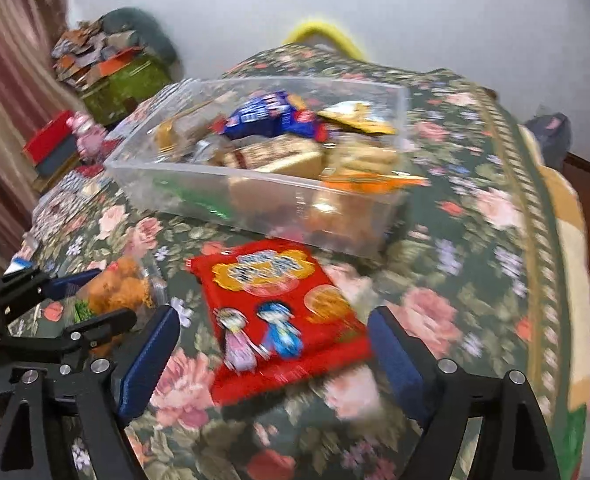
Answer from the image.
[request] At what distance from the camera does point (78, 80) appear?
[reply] 107.1 cm
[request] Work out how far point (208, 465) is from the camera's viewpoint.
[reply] 12.1 cm
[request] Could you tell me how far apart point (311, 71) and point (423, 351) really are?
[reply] 54.7 cm
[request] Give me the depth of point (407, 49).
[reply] 99.6 cm
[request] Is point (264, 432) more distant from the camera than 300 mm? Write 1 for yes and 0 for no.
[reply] 0
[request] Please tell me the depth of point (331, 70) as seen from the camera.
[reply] 47.9 cm
